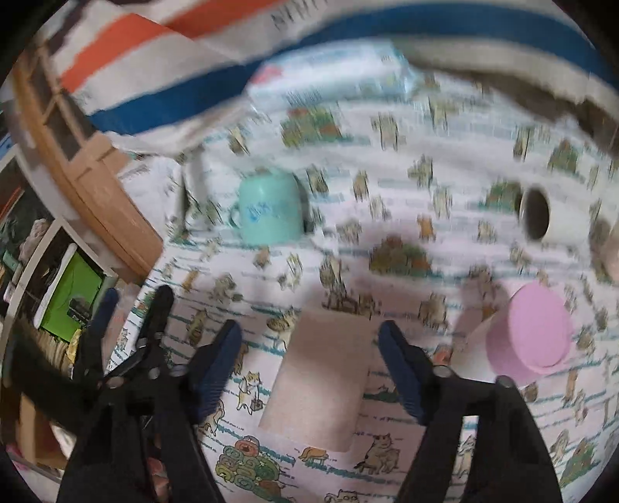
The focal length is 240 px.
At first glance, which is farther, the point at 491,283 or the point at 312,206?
the point at 312,206

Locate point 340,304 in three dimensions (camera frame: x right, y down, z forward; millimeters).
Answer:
(33, 46, 249)

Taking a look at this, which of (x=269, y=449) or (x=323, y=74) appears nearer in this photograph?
(x=269, y=449)

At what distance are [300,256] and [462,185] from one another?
0.835 ft

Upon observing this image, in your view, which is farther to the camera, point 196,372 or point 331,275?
point 331,275

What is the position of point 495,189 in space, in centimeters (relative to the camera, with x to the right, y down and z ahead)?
(27.9, -10.8, 26.3)

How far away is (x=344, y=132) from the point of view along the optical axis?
0.262m

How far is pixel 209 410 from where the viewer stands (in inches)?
2.92

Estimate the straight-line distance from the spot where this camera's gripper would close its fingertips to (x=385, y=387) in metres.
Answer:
0.121

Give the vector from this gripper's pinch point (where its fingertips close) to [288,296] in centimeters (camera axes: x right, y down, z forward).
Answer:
(-2.6, 0.5, 14.5)

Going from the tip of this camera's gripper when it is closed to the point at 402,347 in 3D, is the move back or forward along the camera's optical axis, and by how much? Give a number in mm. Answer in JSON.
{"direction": "back", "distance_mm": 37}

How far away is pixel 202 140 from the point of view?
0.292 metres

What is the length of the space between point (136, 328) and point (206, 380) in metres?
0.323

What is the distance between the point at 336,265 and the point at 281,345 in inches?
4.16

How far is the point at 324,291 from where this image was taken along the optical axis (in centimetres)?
26.3

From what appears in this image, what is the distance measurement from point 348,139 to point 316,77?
3.59 inches

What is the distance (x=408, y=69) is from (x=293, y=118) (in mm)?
152

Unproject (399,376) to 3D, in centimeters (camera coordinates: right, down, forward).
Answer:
(3.8, 4.8, 8.6)

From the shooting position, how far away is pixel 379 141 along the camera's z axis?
262 millimetres

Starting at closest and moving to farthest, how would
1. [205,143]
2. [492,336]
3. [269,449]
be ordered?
1. [492,336]
2. [269,449]
3. [205,143]

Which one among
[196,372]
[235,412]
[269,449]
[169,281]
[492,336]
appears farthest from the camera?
[169,281]

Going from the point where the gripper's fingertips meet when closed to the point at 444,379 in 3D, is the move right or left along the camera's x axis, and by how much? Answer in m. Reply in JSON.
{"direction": "right", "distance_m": 0.049}

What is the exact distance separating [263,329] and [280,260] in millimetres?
93

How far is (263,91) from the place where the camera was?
227 millimetres

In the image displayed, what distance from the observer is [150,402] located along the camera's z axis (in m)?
0.066

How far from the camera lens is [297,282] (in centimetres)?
28.2

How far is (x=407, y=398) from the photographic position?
0.076 meters
